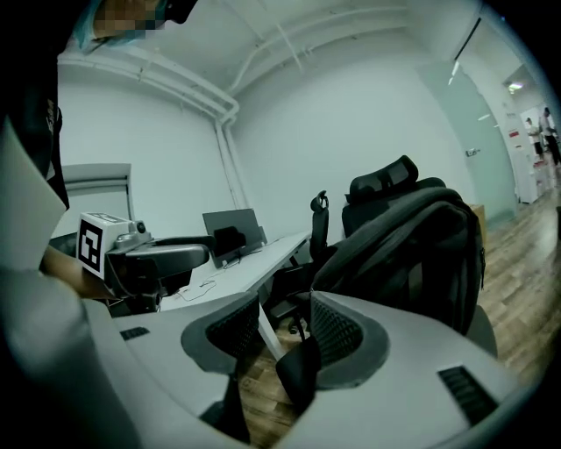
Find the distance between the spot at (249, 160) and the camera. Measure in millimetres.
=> 1860 mm.
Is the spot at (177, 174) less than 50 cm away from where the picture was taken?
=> No.
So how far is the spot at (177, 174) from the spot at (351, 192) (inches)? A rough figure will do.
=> 59 in.
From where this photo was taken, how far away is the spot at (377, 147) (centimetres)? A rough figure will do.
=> 127 cm.
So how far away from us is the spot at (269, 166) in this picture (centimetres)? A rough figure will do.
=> 177 cm.
